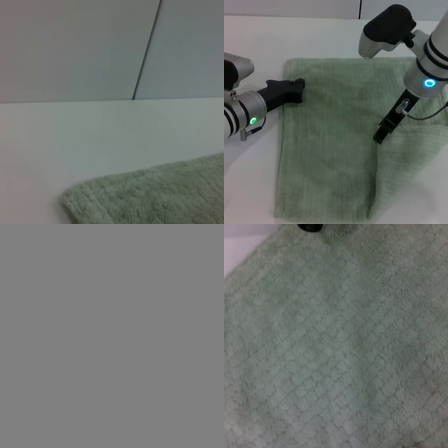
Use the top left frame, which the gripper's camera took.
1. Between the pale wall @ [96, 46] and the towel @ [180, 191], which is nearer the lens?
The towel.
2. Depth order question: does the spot at [61, 114] come after the spot at [33, 167] going away from the camera? (Y/N)
Y.
3. how far between the pale wall @ [96, 46] and the towel @ [180, 191]
I need it in cm.
10.7 cm.
4. What's the depth of the spot at [123, 70] in this frame (cm)?
21.2 cm.
5. Is it more than 7 cm from the camera to the spot at [139, 183]? (Y/N)
Y.
6. Estimate how far from the lens the spot at [4, 111] is. I need it in cm.
18.2 cm.
7. Let me check the distance from the spot at [179, 7] to the spot at [123, 70]. I need it in cm.
5.7 cm.
8. Is the camera more than 30 cm away from the spot at [179, 7]? (Y/N)
N.
